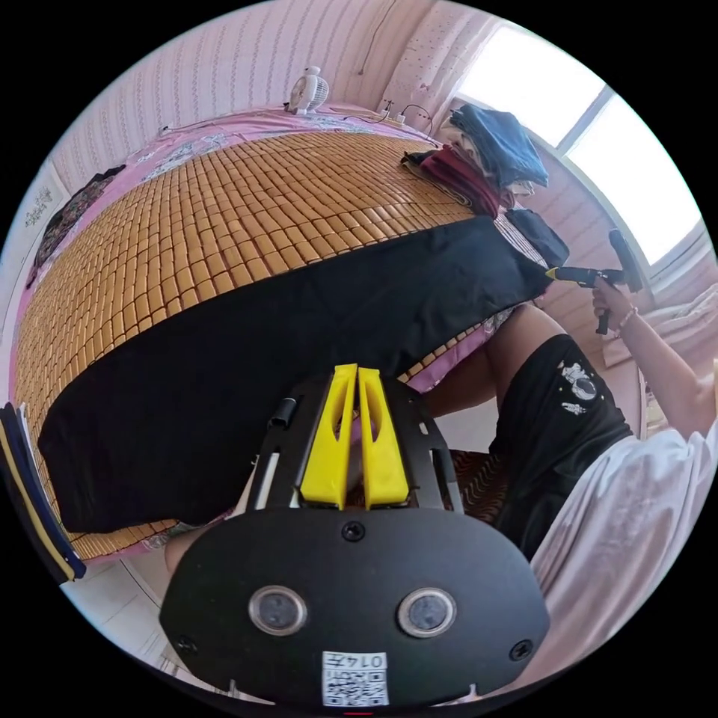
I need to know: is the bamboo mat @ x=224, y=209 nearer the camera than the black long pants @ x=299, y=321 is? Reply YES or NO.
NO.
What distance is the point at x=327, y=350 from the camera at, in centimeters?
24.6 cm.
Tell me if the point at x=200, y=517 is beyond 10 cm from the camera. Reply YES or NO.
YES.
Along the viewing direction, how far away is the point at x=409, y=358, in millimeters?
263 mm.
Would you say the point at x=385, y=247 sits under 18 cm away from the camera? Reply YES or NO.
NO.
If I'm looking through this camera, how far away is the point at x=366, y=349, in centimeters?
25.6 cm.
